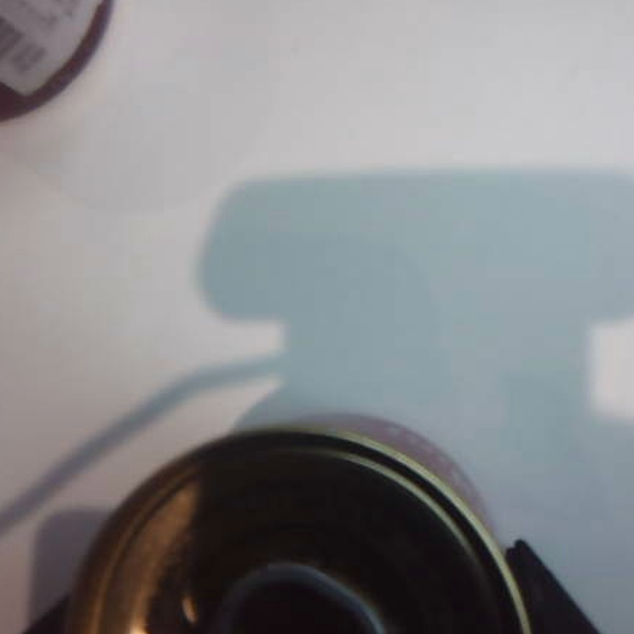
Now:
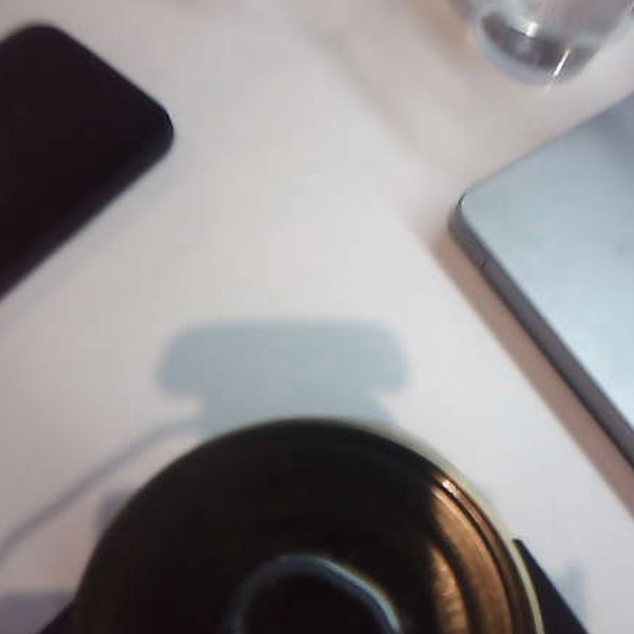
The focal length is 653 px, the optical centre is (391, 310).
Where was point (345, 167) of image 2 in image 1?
out of view
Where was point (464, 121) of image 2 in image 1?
out of view
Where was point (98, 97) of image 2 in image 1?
out of view
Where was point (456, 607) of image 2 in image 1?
moved
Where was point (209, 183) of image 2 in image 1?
out of view
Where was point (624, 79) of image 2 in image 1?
out of view
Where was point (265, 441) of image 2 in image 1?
on the gripper
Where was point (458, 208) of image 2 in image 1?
out of view
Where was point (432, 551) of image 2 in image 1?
moved
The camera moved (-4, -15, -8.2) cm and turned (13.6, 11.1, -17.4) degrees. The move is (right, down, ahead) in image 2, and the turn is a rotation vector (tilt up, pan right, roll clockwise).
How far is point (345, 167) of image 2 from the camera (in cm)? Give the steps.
In image 1: out of view, so can't triangulate
Estimated depth: about 27.2 cm
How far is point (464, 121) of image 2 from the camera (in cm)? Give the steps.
In image 1: out of view, so can't triangulate
Estimated depth: about 28.7 cm
